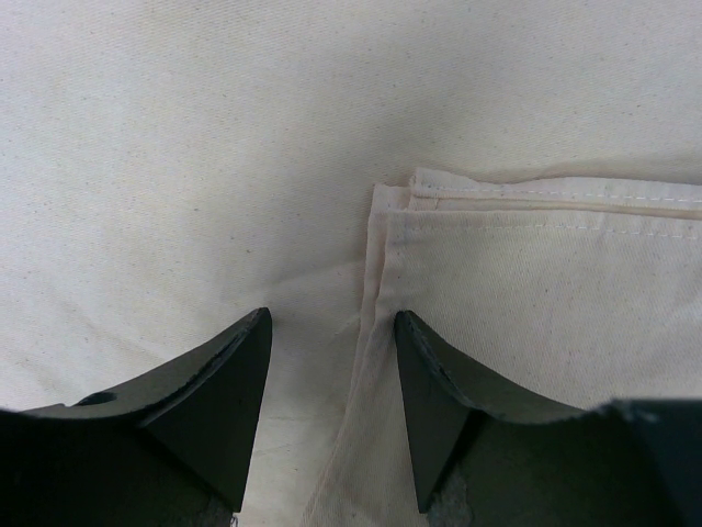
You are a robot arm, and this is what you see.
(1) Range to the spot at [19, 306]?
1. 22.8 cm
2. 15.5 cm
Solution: 2. 15.5 cm
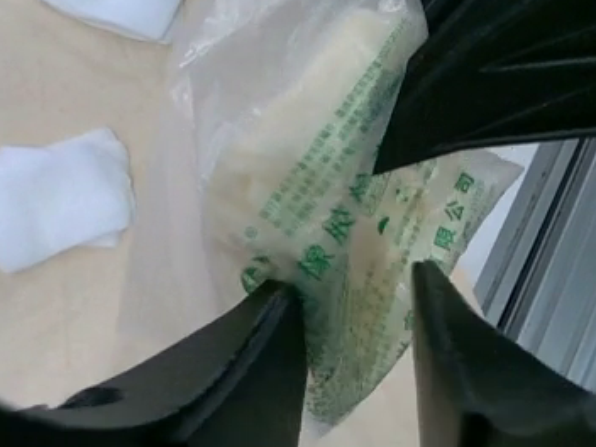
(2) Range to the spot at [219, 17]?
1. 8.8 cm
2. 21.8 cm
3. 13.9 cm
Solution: 3. 13.9 cm
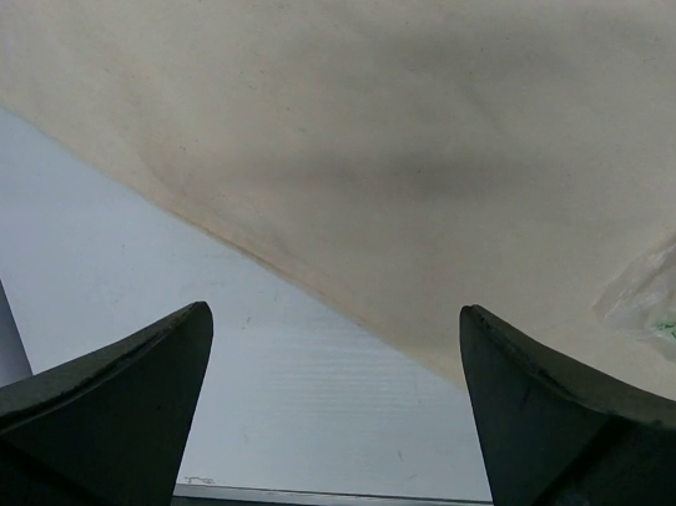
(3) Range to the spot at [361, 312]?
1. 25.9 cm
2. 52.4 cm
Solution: 1. 25.9 cm
